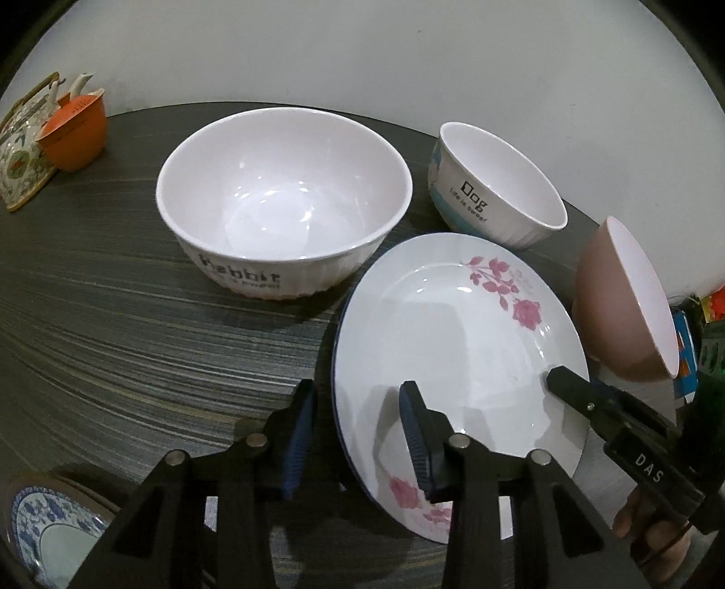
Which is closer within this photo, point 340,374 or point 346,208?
point 340,374

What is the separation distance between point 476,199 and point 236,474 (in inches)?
6.62

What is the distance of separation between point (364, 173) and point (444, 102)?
195 mm

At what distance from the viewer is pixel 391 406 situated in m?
0.122

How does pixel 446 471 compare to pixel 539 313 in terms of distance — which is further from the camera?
pixel 539 313

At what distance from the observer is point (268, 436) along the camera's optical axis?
0.263ft

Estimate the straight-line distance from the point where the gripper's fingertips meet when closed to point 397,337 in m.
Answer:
0.030

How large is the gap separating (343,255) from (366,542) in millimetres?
128

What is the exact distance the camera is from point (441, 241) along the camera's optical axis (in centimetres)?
15.1

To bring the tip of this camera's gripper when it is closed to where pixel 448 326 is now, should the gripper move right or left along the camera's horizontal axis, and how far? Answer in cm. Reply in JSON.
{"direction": "right", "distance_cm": 5.1}

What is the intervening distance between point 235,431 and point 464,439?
0.095 meters

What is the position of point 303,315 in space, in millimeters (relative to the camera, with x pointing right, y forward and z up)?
(-27, 140, -3)

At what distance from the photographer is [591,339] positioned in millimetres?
166

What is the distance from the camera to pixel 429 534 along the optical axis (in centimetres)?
8.2

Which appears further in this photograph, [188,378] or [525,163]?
[525,163]

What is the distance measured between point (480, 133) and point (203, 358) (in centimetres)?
24.4

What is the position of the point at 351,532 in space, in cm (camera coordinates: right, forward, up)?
(-0.3, 9.9, -10.3)

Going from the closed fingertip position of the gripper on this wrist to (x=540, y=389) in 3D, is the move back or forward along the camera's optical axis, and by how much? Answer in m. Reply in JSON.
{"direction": "forward", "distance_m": 0.021}

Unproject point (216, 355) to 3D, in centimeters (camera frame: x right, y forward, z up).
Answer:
(-6.8, 12.0, -2.2)

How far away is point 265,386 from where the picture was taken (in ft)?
0.395

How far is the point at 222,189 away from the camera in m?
0.128

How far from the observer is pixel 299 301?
14.2cm

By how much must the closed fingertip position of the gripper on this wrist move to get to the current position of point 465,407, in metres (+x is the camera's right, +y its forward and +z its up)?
(0.058, 0.006, -0.018)

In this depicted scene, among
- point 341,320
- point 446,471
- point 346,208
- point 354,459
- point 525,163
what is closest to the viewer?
point 446,471

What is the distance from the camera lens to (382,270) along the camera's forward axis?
134mm

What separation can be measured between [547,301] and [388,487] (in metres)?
0.154

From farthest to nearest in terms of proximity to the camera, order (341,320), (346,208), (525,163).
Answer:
(525,163)
(346,208)
(341,320)
